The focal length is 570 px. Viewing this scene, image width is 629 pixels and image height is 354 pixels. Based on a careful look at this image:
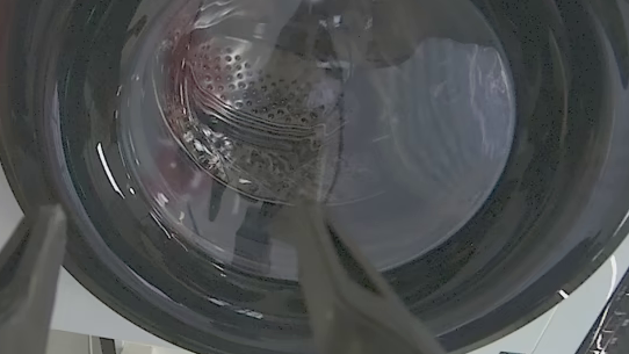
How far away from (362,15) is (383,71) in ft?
0.163

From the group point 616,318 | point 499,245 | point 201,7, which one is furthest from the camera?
point 616,318

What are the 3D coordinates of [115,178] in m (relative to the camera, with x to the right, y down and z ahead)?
(-0.167, 0.002, 0.457)

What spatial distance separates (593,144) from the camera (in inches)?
16.72

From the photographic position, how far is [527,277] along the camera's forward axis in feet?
1.602

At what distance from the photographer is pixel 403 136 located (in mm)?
475

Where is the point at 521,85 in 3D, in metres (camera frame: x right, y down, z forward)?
(0.137, -0.064, 0.418)

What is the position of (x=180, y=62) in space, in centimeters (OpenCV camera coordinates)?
(-10.4, -9.0, 42.6)

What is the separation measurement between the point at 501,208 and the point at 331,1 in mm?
204

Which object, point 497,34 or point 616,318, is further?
point 616,318

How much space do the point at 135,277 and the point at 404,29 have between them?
1.028ft

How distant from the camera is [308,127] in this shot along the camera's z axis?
1.571 ft

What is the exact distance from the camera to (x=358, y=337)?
0.084 metres

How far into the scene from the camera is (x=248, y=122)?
474mm

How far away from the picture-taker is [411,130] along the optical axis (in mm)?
471

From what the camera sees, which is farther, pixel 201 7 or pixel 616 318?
pixel 616 318

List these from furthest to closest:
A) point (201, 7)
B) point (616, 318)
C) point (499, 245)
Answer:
point (616, 318) > point (499, 245) > point (201, 7)

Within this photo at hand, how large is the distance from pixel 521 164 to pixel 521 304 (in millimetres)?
121

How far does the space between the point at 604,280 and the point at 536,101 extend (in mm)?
215

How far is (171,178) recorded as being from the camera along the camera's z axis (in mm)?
489

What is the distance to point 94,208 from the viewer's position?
0.461 m

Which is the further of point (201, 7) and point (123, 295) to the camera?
point (123, 295)

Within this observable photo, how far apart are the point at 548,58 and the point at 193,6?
0.238 m
